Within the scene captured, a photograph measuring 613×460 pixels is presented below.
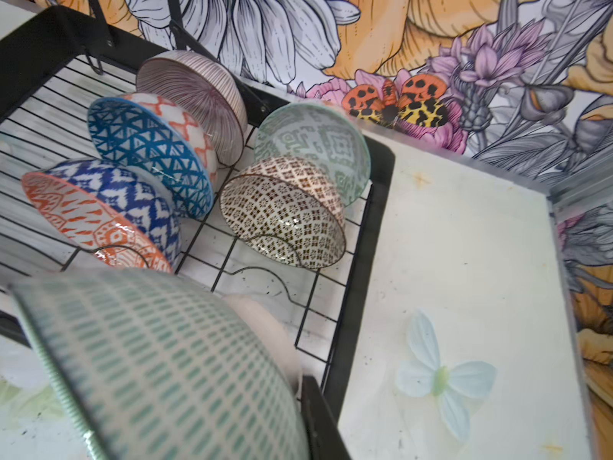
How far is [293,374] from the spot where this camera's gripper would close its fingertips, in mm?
17

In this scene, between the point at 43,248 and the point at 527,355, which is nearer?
the point at 43,248

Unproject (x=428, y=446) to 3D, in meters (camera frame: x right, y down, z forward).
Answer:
(0.115, 0.192, 0.247)

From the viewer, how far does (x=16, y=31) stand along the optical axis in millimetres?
240

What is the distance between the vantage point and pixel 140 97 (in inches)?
7.16

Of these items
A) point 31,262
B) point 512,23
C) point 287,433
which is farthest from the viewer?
point 512,23

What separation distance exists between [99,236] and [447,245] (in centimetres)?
39.2

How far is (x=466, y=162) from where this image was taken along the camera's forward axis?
1.453ft

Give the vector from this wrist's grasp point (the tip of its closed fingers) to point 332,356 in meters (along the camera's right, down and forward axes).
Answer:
(0.033, 0.054, 0.143)

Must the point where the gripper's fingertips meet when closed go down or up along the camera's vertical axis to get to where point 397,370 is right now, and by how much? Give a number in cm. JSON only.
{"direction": "down", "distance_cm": 8.0}

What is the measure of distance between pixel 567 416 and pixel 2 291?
0.578 meters

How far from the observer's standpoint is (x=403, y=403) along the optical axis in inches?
10.10

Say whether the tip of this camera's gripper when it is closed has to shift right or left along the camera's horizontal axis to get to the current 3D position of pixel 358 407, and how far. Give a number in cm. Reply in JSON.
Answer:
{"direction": "right", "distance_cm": 5.9}

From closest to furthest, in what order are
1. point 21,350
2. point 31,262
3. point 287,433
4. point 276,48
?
point 287,433 → point 21,350 → point 31,262 → point 276,48

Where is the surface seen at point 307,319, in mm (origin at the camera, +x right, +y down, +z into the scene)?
(-1, 88, 265)

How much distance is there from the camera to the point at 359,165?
270 millimetres

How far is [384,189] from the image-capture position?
0.926 ft

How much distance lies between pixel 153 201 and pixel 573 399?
46.2 cm

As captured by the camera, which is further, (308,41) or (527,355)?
(308,41)

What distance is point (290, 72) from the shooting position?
1.291 feet

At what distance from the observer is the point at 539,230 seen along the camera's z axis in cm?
39.7

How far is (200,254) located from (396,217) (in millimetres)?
245

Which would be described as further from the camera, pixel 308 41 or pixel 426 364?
pixel 308 41

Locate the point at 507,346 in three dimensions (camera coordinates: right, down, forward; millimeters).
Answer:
(226, 124, 311)

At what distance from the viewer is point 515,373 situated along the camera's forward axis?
299 millimetres

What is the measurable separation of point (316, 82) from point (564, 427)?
487mm

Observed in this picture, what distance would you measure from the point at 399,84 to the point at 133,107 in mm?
333
